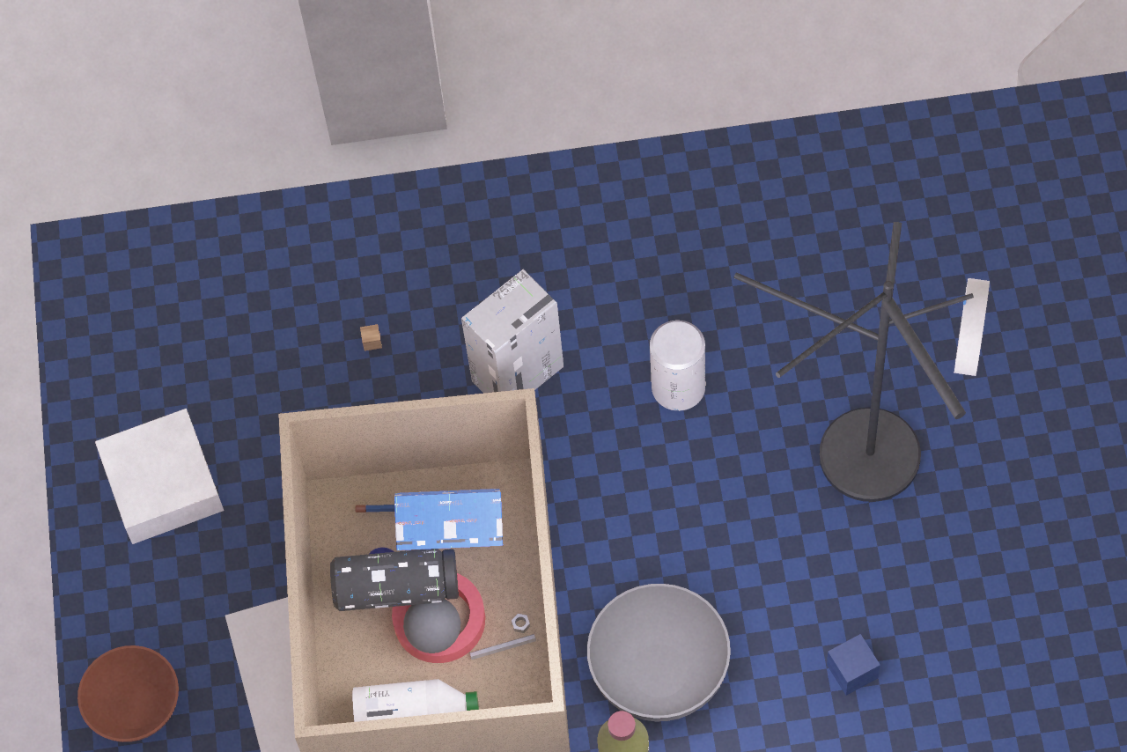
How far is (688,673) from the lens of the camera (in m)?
3.482

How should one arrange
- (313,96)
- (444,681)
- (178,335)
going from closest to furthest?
1. (444,681)
2. (178,335)
3. (313,96)

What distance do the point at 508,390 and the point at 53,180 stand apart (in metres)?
1.562

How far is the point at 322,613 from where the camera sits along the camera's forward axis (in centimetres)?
353.8

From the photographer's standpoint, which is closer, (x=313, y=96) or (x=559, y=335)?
(x=559, y=335)

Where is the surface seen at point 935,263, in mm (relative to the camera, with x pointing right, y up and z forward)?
(464, 140, 3711)

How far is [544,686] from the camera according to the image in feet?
11.433

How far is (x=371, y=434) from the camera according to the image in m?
3.517

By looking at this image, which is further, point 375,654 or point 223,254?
point 223,254

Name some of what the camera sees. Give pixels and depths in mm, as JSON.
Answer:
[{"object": "block", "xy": [371, 337], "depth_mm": 3677}, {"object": "bowl", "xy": [128, 693], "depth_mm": 3505}]

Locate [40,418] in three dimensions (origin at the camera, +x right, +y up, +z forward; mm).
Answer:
(-831, -68, 4721)

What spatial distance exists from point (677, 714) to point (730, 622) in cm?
16.9

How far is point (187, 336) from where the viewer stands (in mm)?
3715

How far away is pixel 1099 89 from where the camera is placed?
3812mm

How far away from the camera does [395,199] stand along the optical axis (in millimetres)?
3788

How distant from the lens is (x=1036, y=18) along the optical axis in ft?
16.288

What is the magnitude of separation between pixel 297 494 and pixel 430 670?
0.856 feet

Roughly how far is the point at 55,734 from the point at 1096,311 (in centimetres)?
175.4
